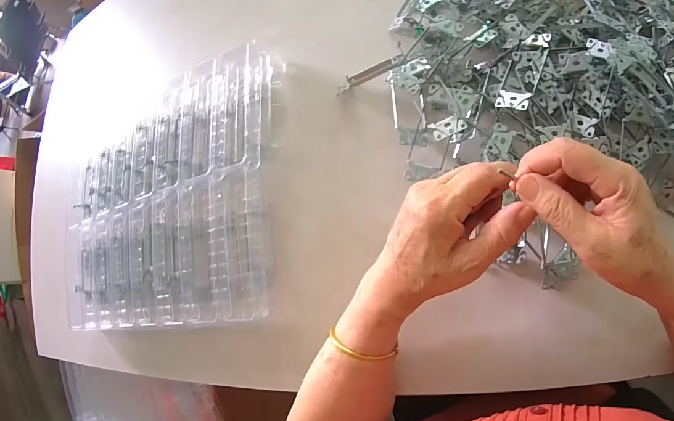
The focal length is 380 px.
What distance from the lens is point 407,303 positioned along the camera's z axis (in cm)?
28.2

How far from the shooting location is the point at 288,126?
0.461m

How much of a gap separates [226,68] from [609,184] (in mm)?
456

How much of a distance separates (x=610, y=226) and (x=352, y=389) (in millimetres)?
256

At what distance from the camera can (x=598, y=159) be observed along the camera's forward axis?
7.50 inches

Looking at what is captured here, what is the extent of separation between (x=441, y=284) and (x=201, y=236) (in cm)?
30.7

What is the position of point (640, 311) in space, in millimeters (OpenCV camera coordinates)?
(305, 91, 282)

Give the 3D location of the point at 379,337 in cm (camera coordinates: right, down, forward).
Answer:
(3.4, 10.6, 30.1)

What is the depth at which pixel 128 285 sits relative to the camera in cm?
48.9

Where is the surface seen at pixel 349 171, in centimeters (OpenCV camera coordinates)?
(1.3, -4.4, 41.8)

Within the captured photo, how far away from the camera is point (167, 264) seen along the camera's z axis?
0.456m

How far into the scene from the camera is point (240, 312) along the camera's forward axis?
41.3 cm

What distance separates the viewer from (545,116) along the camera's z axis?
1.070 ft

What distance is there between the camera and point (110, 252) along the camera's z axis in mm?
513

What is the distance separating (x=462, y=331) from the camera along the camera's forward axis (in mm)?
351
